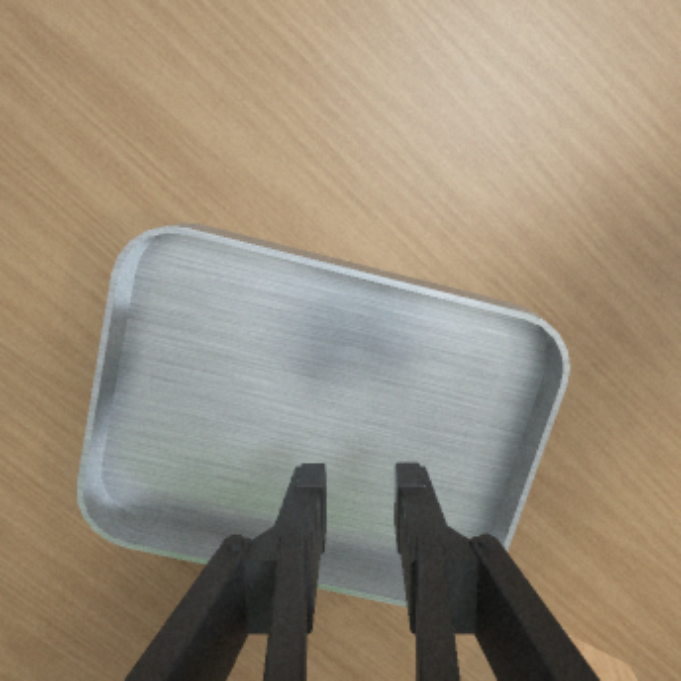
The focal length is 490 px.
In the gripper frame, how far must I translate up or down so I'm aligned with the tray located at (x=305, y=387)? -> 18 mm up
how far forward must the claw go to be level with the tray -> 57 mm
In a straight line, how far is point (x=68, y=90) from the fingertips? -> 198 mm
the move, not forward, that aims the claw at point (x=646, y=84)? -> 119 mm to the right, then 150 mm up
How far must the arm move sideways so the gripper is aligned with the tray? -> 25 mm to the left
